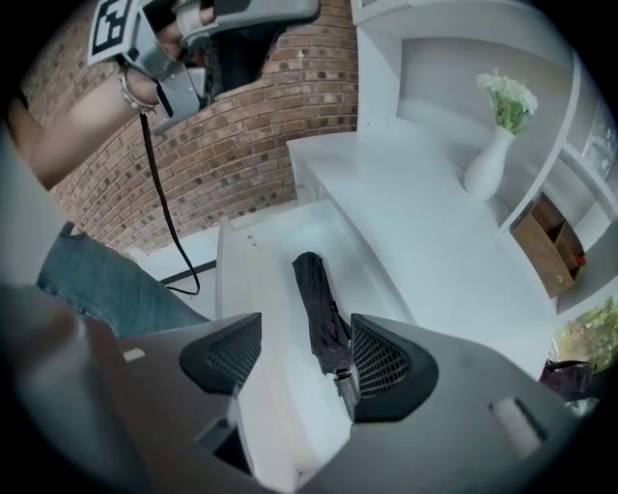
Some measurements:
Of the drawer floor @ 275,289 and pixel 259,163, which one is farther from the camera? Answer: Pixel 259,163
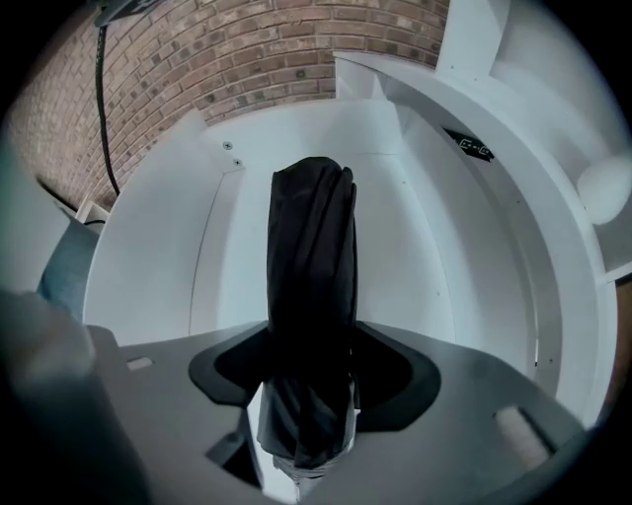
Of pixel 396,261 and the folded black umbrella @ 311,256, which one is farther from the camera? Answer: Pixel 396,261
